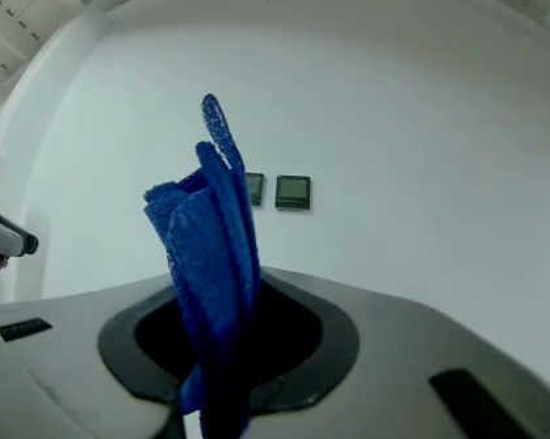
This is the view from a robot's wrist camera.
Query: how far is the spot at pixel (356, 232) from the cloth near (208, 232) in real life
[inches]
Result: 18.3 in
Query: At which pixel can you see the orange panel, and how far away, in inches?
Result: not in view
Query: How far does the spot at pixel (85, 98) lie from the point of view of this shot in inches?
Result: 27.3 in
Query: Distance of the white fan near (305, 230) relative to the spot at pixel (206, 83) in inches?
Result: not found
